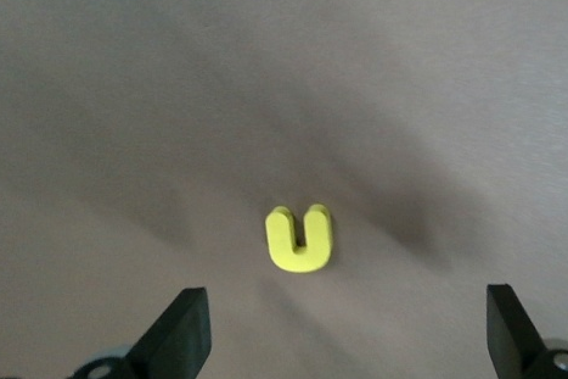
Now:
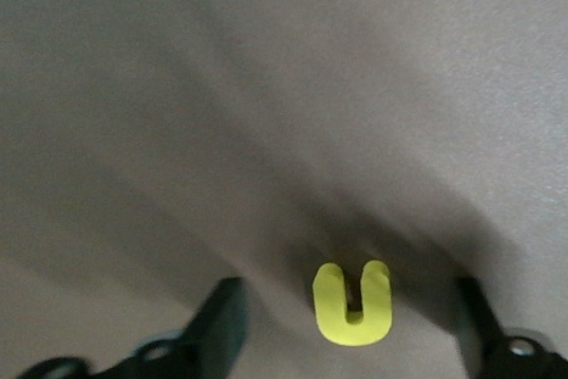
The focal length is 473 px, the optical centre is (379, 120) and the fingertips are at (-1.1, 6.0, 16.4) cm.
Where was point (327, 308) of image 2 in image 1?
[278, 240]
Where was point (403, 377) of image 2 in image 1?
[342, 300]
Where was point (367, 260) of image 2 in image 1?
[314, 202]
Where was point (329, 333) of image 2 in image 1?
[278, 260]
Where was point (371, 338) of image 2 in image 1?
[312, 266]
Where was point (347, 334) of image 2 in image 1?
[293, 262]
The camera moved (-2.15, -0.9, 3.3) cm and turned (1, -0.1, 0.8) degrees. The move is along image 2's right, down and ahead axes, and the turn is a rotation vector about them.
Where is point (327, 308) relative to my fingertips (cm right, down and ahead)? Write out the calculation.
Same point in image 1: (278, 240)
Lens distortion: small
Without the rotation = (278, 240) rotated by (-1, 0.1, -0.8) degrees = (280, 250)
Parallax in y = 250 - 308 = -58 px
Pixels from centre = 250 - 120 = 130 px
Depth = (focal length * move down - pixels from centre * move ahead) / parallax = (473 * (-0.9) - 130 * 3.3) / (-58) = (-425.7 - 429) / (-58) = -854.7 / (-58) = 14.7 cm
Right of the camera = (x - centre x) * depth / focal length = (327 - 379) * 14.7 / 473 = -1.6 cm
Down from the camera = (y - centre y) * depth / focal length = (308 - 120) * 14.7 / 473 = 5.8 cm
From the fingertips = (right, down, depth) - fingertips = (-1.6, 5.8, 14.7) - (-1.1, 6.0, 16.4) = (-0.5, -0.2, -1.7) cm
Between the fingers? yes
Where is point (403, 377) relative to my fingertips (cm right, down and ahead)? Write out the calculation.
Same point in image 1: (342, 300)
Lens distortion: small
Without the rotation = (342, 300) rotated by (-1, 0.1, -0.8) degrees = (345, 310)
Parallax in y = 310 - 377 = -67 px
Pixels from centre = 310 - 120 = 190 px
Depth = (focal length * move down - pixels from centre * move ahead) / parallax = (473 * (-0.9) - 190 * 3.3) / (-67) = (-425.7 - 627) / (-67) = -1052.7 / (-67) = 15.7 cm
Right of the camera = (x - centre x) * depth / focal length = (403 - 379) * 15.7 / 473 = 0.8 cm
Down from the camera = (y - centre y) * depth / focal length = (377 - 120) * 15.7 / 473 = 8.5 cm
From the fingertips = (right, down, depth) - fingertips = (0.8, 8.5, 15.7) - (-1.1, 6.0, 16.4) = (1.9, 2.5, -0.7) cm
Between the fingers? no
